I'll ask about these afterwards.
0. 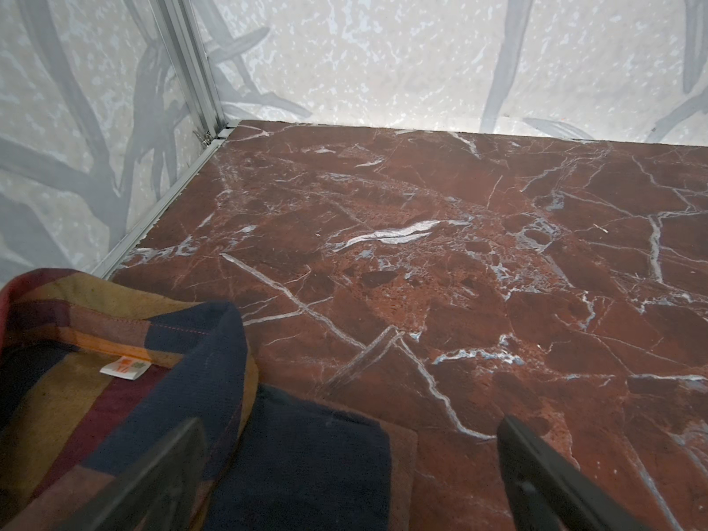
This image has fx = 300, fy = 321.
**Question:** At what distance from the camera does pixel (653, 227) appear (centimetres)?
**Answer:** 26.1 cm

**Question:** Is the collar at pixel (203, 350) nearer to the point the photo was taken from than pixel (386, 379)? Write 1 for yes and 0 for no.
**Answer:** 1

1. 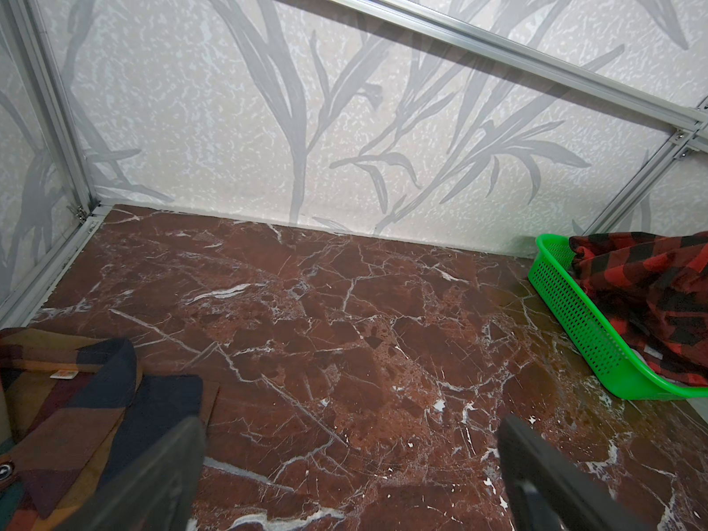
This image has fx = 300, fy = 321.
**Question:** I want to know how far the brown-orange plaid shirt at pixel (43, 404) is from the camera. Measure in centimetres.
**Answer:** 29.6 cm

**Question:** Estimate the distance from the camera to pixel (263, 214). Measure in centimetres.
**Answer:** 66.1 cm

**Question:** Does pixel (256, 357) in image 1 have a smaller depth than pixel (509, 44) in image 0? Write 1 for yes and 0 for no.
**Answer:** 0

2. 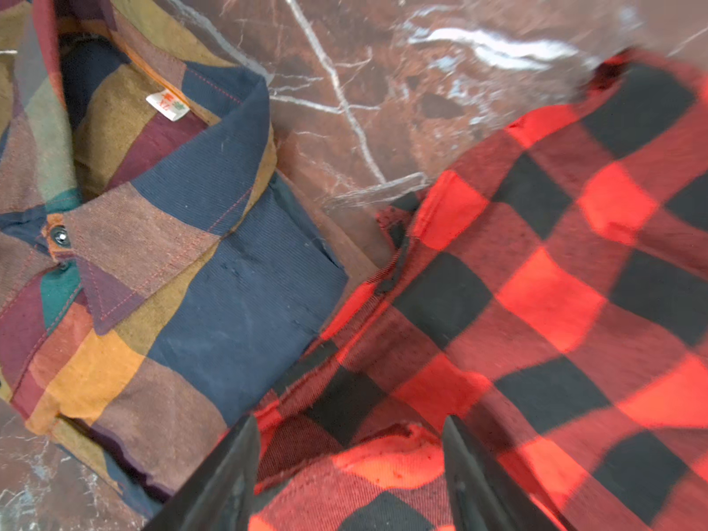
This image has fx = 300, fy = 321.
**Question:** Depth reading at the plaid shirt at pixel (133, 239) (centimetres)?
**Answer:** 15.9 cm

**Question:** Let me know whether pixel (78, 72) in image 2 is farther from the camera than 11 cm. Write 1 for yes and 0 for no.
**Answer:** 1

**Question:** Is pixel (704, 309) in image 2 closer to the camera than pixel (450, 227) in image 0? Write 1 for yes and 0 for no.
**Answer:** 1

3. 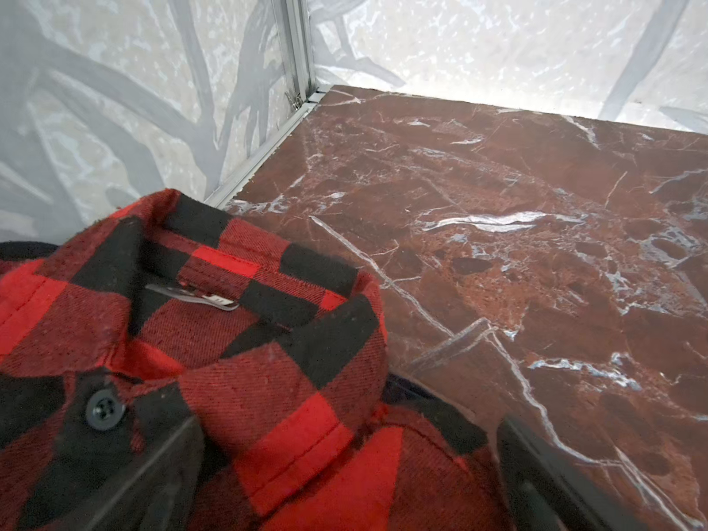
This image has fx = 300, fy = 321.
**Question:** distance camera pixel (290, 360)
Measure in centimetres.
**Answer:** 10.4 cm

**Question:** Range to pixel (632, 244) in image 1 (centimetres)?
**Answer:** 60.8 cm

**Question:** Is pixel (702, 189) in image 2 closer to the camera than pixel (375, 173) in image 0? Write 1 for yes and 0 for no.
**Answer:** 1

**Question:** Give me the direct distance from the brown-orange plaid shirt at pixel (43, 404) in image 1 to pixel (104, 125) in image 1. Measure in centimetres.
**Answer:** 42.4 cm

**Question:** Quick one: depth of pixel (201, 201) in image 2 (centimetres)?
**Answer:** 15.4 cm

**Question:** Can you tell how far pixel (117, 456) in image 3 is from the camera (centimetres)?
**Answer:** 9.8 cm

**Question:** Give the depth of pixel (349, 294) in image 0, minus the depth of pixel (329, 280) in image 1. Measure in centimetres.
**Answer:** -34.5 cm

